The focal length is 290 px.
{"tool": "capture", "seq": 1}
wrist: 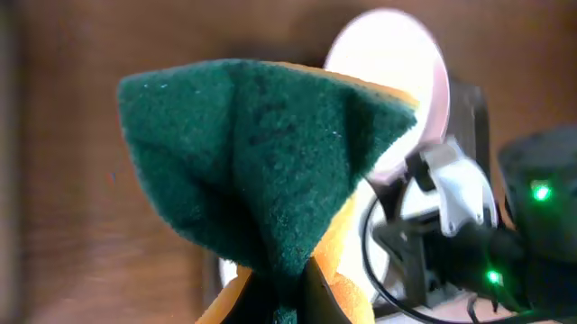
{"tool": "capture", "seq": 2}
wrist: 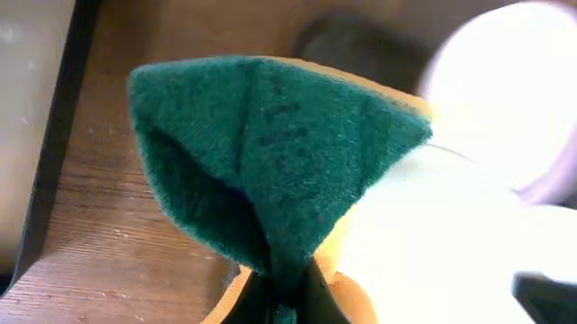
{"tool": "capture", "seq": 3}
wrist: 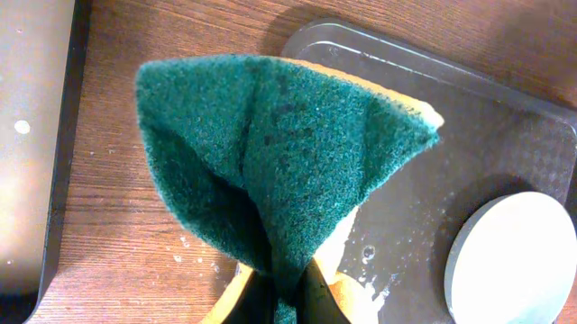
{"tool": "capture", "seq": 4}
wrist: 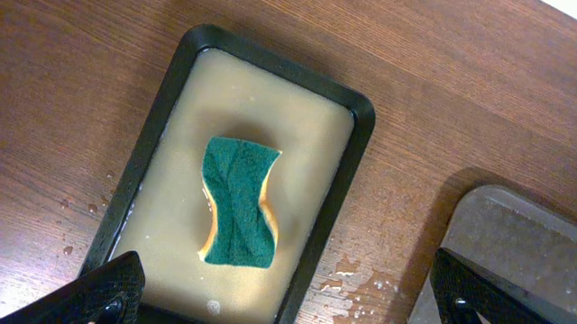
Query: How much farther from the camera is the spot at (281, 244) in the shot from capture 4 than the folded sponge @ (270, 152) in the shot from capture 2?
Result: 224 millimetres.
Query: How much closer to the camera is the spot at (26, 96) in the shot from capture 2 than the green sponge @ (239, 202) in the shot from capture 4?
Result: 73 millimetres.
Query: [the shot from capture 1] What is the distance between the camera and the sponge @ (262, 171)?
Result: 76 millimetres.
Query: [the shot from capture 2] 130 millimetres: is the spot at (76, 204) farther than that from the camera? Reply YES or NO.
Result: YES.
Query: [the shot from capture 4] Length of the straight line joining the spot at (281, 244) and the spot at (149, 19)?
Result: 263 millimetres.
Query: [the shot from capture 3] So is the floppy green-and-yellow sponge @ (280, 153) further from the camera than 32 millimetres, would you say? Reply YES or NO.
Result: YES.
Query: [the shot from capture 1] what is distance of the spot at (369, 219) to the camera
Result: 349 millimetres.
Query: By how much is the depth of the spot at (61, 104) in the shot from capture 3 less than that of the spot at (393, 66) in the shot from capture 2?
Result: 75 millimetres.
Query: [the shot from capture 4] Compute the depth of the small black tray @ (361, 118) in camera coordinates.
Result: 294 millimetres.
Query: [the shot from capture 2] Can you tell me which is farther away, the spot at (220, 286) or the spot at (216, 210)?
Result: The spot at (220, 286).
